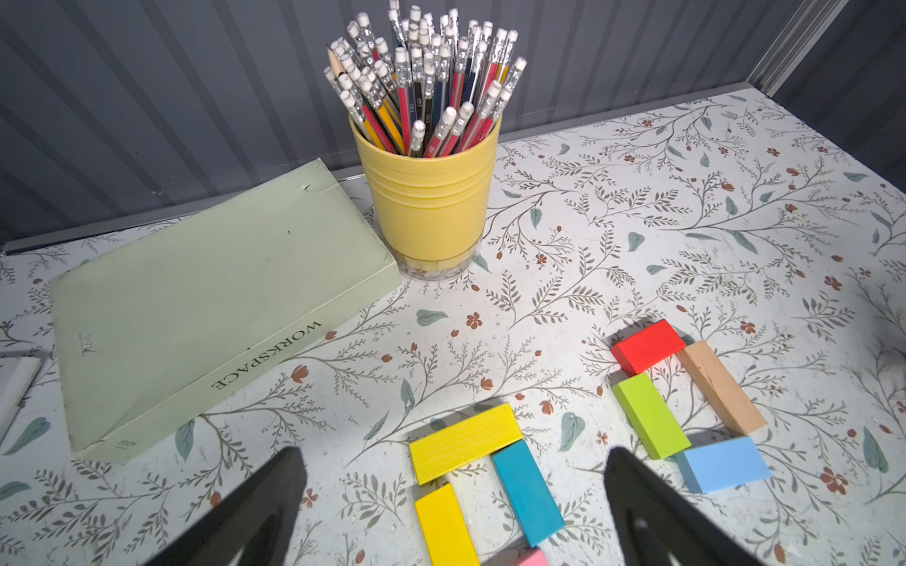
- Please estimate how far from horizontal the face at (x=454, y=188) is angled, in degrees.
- 87°
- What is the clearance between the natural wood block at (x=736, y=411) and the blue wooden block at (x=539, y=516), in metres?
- 0.163 meters
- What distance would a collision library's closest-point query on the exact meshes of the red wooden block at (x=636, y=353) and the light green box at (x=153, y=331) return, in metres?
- 0.216 meters
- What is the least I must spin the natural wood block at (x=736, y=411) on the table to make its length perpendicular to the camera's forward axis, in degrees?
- 68°
